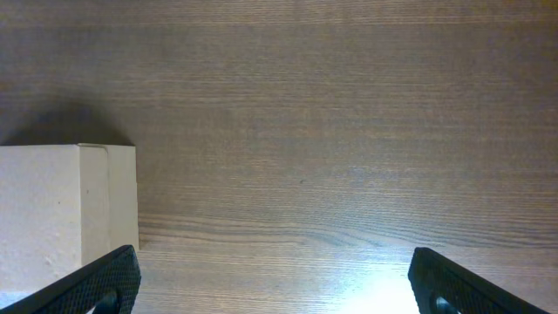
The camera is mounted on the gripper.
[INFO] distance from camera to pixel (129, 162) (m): 0.34
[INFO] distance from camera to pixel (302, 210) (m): 0.35
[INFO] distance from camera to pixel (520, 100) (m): 0.34
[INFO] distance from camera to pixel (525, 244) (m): 0.34
